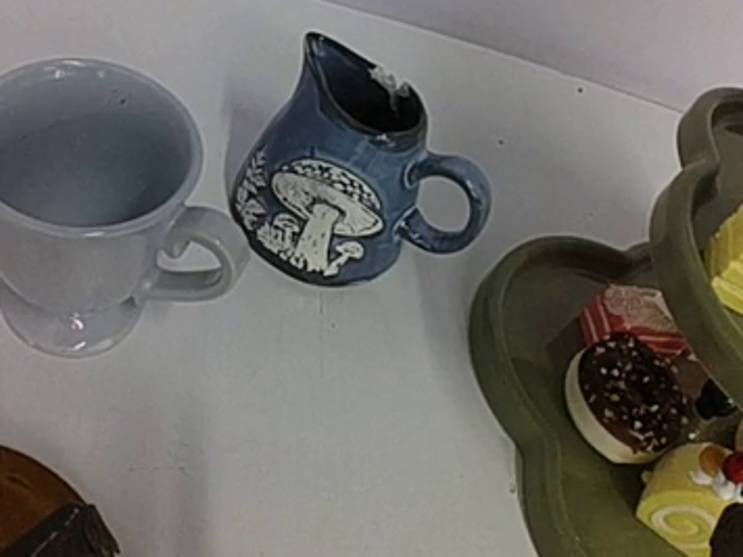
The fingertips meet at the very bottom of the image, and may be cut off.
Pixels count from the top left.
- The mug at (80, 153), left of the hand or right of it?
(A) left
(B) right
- (A)
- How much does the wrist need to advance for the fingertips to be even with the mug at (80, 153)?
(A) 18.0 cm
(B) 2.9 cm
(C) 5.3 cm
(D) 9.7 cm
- (A)
